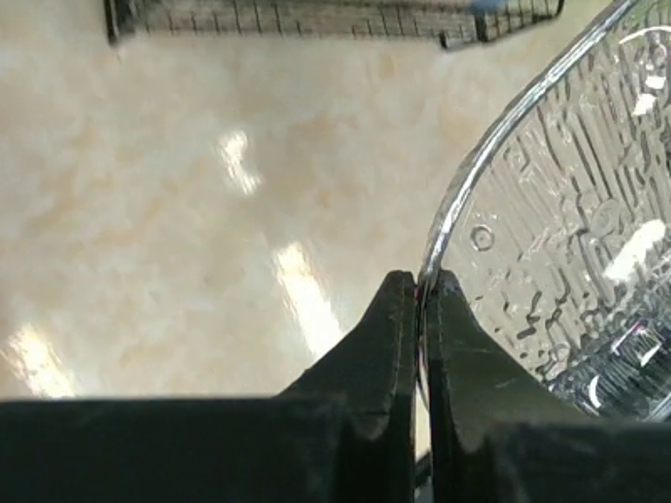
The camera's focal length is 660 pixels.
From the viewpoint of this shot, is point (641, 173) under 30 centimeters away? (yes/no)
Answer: Yes.
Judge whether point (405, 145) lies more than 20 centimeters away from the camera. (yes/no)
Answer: Yes.
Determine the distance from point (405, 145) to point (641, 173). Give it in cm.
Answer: 32.0 centimeters or so.
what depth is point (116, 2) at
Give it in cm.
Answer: Its depth is about 36.2 centimeters.
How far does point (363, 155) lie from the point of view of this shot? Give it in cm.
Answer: Depth: 47.2 centimeters.
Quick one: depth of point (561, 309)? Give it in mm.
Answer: I'd say 182 millimeters.
